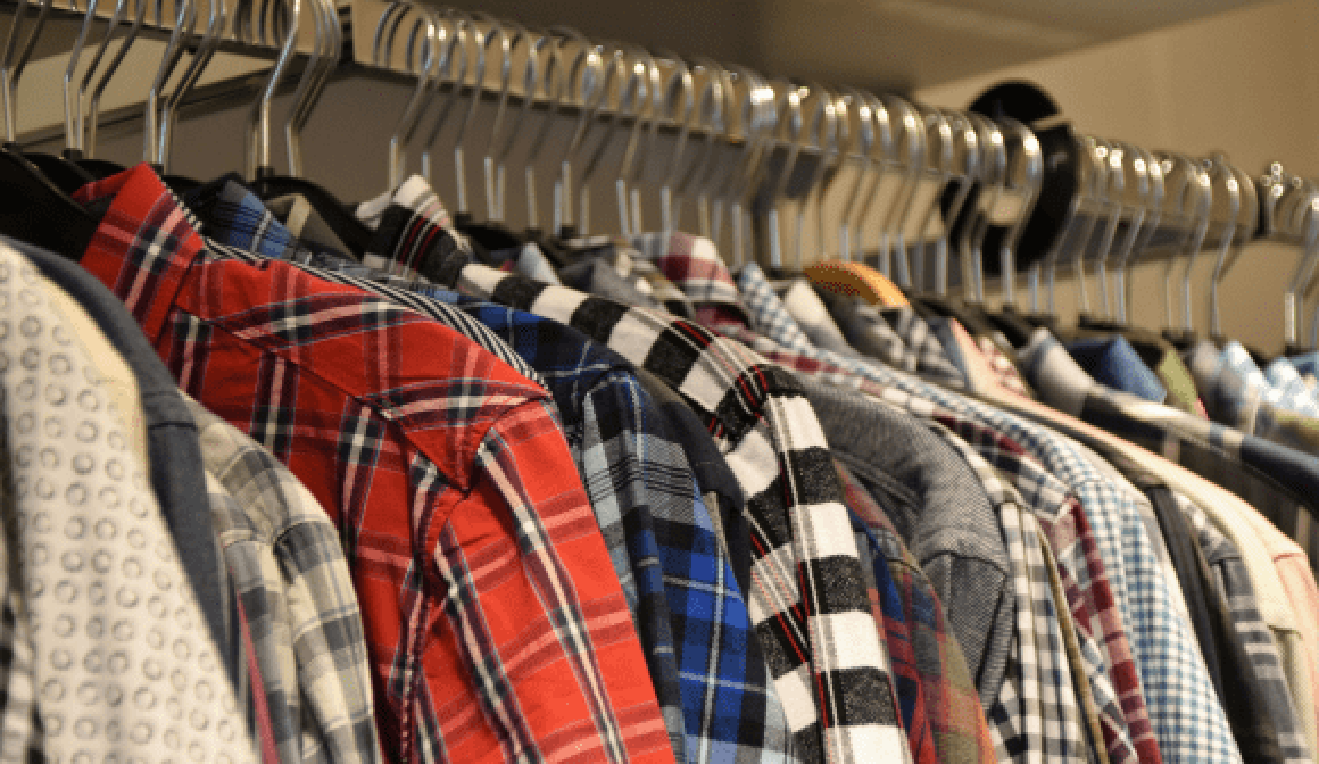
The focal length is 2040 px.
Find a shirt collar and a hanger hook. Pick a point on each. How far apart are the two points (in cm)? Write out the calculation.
Shirt collar: at (142, 244), depth ≈ 72.9 cm
Hanger hook: at (501, 105), depth ≈ 101.8 cm
Difference in the image plane ≈ 13.8 cm
Depth difference = 101.8 - 72.9 = 28.9 cm
Straight-line distance = √(difference in the image plane² + depth difference²) = √(13.8² + 28.9²) = 32.0 cm
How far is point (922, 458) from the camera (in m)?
0.796
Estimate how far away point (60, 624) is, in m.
0.561
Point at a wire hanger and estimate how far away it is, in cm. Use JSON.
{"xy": [587, 110], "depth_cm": 104.4}
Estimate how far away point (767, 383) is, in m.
0.725
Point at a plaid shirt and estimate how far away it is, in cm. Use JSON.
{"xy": [280, 242], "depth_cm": 80.8}
